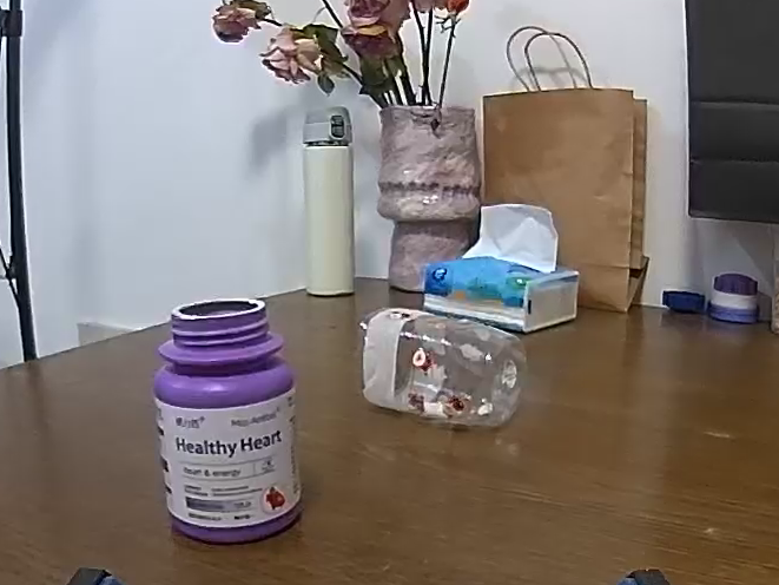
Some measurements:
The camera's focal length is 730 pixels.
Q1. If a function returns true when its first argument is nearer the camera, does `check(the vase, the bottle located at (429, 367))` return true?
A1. no

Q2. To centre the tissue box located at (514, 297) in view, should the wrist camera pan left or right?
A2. right

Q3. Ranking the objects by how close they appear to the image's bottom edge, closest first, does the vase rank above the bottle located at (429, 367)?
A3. no

